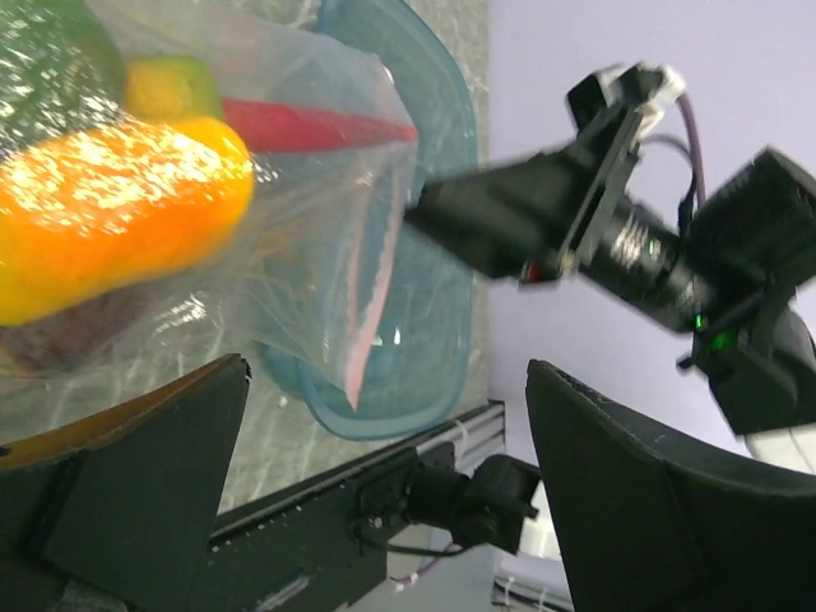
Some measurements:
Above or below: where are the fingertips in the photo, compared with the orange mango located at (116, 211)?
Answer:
below
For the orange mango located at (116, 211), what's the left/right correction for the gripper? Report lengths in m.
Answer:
0.100 left
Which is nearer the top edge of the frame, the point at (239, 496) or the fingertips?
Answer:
the fingertips
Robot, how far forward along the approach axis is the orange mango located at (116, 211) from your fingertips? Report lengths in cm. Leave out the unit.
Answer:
5.9
